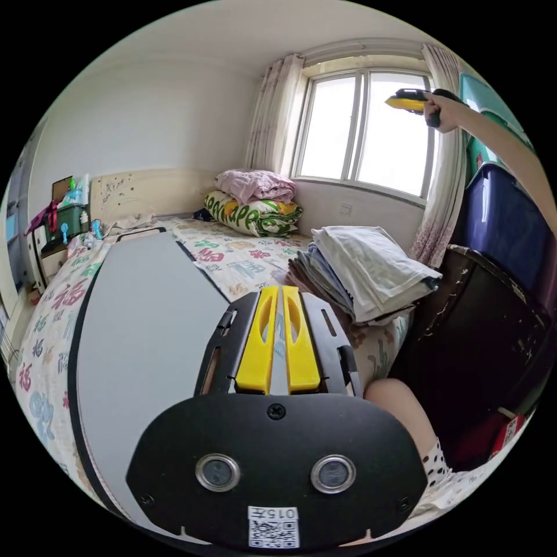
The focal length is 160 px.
Q: Which of the two, the point at (397, 406) or the point at (313, 167), is further from the camera?
1: the point at (313, 167)
2: the point at (397, 406)
A: 1
Q: camera to the point at (352, 283) distance pls
1: 35 cm
2: 68 cm
A: 2
Q: Relative to the camera, is the point at (279, 264) farther off than the point at (257, 214)?
1: No
2: Yes
A: 1
Q: Which object has the greater depth, the point at (172, 190) or the point at (232, 267)?
1: the point at (172, 190)
2: the point at (232, 267)
A: 1
Q: Could you work out the distance between the point at (172, 190) and the point at (352, 283)?
1: 2108 cm
2: 1144 cm
3: 337 cm
4: 621 cm
A: 3
Q: How far apart are the point at (279, 264) and the point at (257, 214) in real space, point to point?
1: 92 cm
2: 191 cm
A: 1
